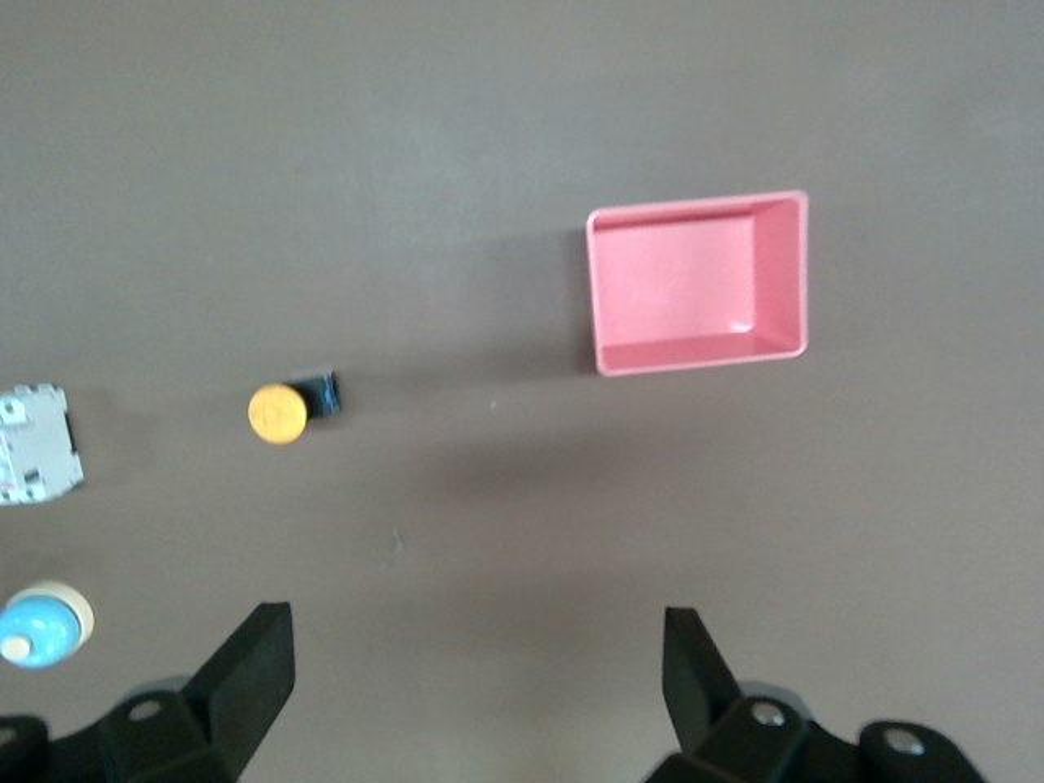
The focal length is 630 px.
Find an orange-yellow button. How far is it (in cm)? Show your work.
Position in the image: (278, 411)
Edge pixels: (248, 414), (305, 414)
Size in pixels = 305 - 248 = 57 px
Real size ≈ 3.8 cm
Distance from the camera = focal length * real size / size in pixels = 630 * 3.8 / 57 = 42.0 cm
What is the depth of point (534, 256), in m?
0.475
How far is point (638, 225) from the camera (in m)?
0.467
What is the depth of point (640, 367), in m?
0.430
